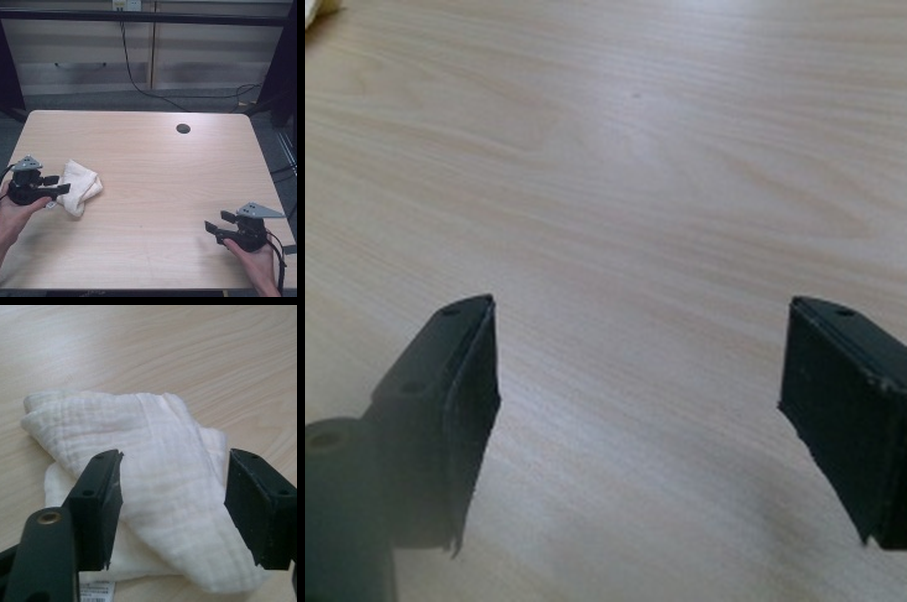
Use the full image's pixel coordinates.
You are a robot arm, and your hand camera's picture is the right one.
Input: Is pixel (541, 553) nearer the camera than pixel (727, 181), or is it the reverse? Return JSON.
Output: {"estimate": "pixel (541, 553)"}
Input: Give me the depth of pixel (787, 294). Give it in cm. Return JSON.
Output: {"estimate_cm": 15.9}
Input: Depth to pixel (674, 56), please. Give it in cm. Return JSON.
Output: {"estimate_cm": 24.7}
Input: Tell me how far into the scene pixel (634, 467) sits, measured from the camera. Give it in cm. Return JSON.
Output: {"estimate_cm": 13.4}
Input: What is the Euclidean distance between pixel (541, 553) and pixel (519, 540)? Give it in cm. Return JSON.
Output: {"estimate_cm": 0.6}
Input: What's the camera depth reading for pixel (519, 540)? Give it in cm. Return JSON.
Output: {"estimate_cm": 12.7}
Input: how far away is pixel (522, 287) from the camera in this shot
Give it in cm. Return JSON.
Output: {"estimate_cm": 17.4}
